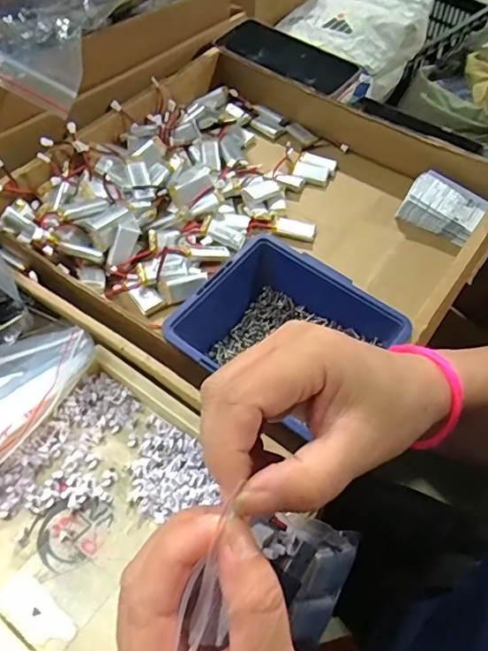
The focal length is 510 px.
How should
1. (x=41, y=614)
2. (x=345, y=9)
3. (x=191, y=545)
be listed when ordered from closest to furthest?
(x=191, y=545)
(x=41, y=614)
(x=345, y=9)

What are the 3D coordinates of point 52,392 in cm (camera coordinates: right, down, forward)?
(-12.7, 4.4, 34.5)

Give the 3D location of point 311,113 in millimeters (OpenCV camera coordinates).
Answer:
(77, -238, 569)

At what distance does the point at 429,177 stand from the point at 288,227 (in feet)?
0.491

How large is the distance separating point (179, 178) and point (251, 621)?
0.426 m

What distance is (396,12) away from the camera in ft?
3.869

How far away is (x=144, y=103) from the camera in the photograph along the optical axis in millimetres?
545

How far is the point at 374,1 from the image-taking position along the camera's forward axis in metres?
1.187

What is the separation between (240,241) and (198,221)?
0.163ft

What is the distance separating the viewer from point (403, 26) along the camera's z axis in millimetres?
1203

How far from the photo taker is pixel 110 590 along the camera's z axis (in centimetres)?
31.0

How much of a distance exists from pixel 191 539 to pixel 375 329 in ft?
0.797

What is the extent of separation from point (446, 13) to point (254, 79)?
4.696ft

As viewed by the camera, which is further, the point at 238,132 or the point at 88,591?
the point at 238,132

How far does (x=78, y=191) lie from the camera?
468 millimetres

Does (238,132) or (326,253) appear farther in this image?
(238,132)

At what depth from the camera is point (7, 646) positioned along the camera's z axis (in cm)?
28.0

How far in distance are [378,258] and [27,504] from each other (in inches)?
13.81

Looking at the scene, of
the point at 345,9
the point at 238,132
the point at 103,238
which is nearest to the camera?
the point at 103,238

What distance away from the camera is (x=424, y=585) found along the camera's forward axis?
42.1 cm

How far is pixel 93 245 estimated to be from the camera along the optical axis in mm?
448

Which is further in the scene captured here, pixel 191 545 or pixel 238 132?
pixel 238 132

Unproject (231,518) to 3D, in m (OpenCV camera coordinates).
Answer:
(-0.004, 0.069, 0.184)
